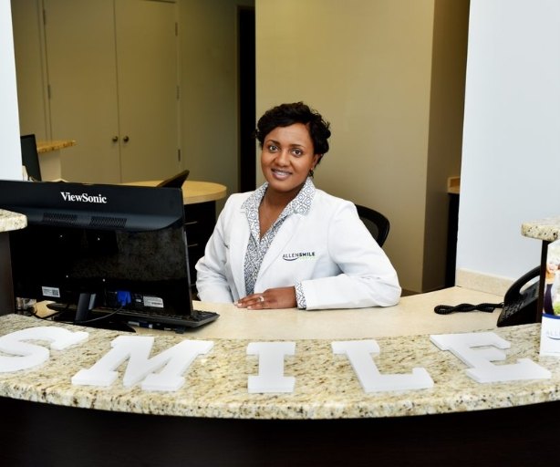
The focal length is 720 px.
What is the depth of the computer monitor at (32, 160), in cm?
393.0
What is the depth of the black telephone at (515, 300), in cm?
193.7
